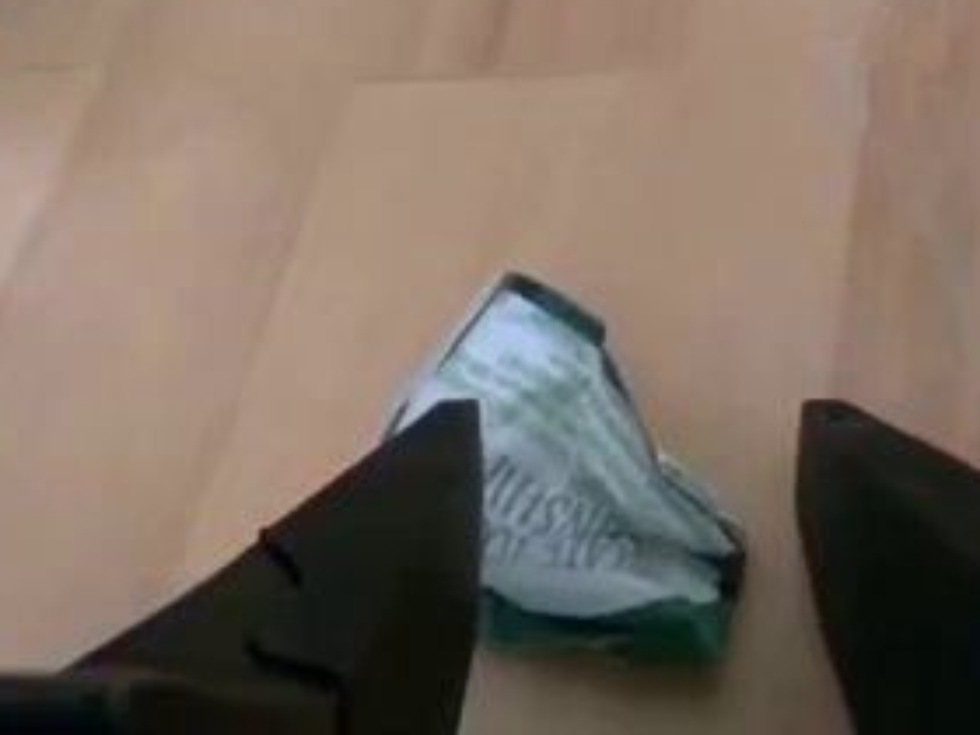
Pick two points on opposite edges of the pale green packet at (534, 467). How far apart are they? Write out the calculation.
Actual size ≈ 4.0 cm
Edges: (450, 342), (663, 658)
Size in pixels = √((663 − 450)² + (658 − 342)²) = 381 px
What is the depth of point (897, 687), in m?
0.08
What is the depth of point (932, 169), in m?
0.12
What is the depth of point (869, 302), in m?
0.12
